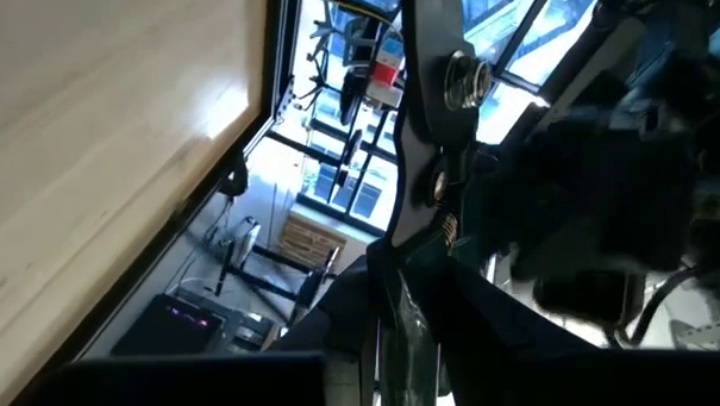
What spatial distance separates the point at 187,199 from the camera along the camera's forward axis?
534 mm

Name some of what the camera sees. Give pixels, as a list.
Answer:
- pivot bolts [438,181]

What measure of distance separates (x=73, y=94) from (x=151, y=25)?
0.293ft

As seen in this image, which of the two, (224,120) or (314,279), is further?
(314,279)

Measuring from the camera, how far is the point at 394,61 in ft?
7.47

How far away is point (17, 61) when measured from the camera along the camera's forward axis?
0.773 feet

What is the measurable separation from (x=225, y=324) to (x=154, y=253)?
2.81m

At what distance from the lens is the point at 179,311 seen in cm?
285.3

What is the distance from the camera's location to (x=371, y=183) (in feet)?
16.56

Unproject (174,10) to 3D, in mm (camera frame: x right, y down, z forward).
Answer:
(-164, -170, 343)

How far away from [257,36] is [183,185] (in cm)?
22.0

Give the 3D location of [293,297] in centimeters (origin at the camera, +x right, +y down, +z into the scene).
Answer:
(-64.2, 91.4, 376.2)

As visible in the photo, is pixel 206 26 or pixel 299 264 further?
pixel 299 264

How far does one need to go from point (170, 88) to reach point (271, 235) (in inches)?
183.62

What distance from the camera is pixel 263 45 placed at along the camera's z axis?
1.806 ft

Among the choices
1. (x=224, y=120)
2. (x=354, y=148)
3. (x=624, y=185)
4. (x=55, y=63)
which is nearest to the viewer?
(x=624, y=185)

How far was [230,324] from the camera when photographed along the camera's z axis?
10.135 ft

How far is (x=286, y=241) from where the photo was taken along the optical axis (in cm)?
503.0
